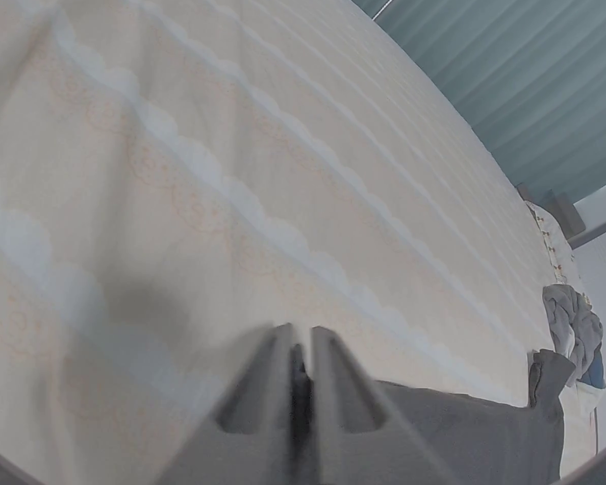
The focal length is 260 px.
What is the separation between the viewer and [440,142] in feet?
1.36

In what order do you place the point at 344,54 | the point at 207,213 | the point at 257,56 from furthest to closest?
the point at 344,54 > the point at 257,56 > the point at 207,213

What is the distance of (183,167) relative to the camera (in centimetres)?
10.8

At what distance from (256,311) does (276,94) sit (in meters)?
0.15

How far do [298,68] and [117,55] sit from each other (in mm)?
158

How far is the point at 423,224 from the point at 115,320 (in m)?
0.23

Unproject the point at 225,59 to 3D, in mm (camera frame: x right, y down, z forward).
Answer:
(-55, -126, 153)

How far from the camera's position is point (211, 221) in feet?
0.36

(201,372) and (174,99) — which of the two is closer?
(201,372)

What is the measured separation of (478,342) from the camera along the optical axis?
214 mm

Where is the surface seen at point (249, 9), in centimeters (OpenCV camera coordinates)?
(-5.7, -24.1, 20.8)

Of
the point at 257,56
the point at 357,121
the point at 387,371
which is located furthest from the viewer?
the point at 357,121

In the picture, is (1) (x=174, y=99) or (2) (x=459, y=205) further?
(2) (x=459, y=205)

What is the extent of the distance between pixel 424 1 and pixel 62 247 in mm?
1490

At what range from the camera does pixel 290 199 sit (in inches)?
5.56

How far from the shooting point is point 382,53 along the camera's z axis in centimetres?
50.0

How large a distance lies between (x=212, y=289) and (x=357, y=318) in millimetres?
77

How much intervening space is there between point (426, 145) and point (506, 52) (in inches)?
48.19

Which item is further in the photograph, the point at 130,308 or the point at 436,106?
the point at 436,106

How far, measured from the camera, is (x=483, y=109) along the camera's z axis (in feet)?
3.70

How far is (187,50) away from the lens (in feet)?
0.44

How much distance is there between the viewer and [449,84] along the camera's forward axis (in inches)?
43.11

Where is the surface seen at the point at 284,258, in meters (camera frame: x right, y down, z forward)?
(-0.008, 0.008, 0.125)
